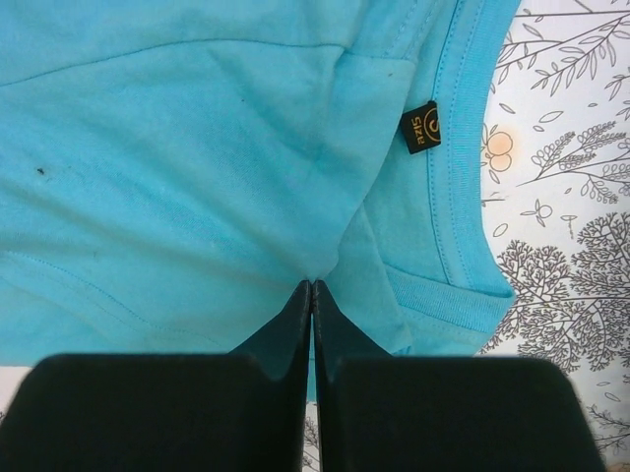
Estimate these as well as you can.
### Let me know the depth of the teal fabric. [cm] Tell me briefly.
Close to 15.4 centimeters.

### Measure the width of the small dark label from the image. [cm] Tell me briefly.
Just about 1.4 centimeters.

### what is distance of the small dark label to the camera
[cm] Tell me briefly.
14.8 centimeters.

